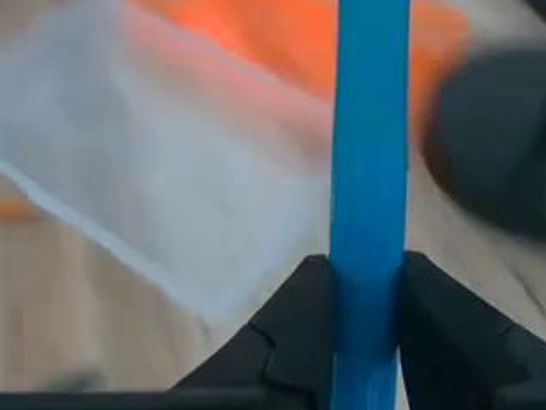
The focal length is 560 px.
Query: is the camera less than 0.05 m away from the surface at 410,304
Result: No
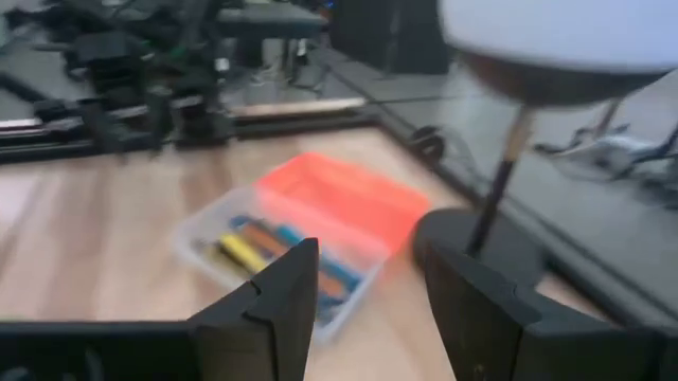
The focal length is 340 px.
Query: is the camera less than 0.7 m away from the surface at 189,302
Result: Yes
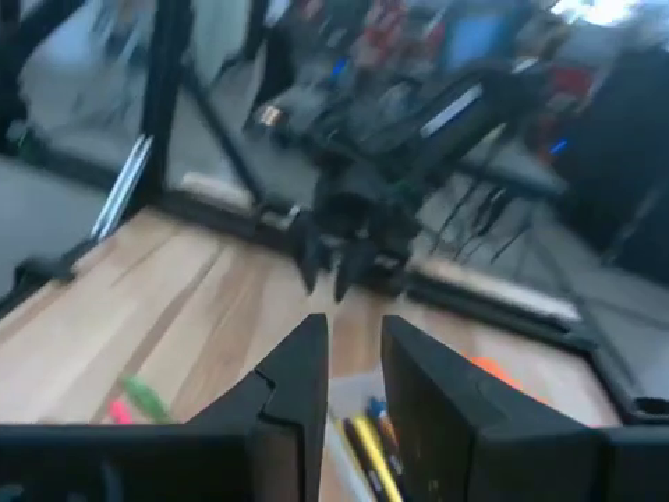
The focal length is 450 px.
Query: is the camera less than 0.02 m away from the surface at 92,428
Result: No
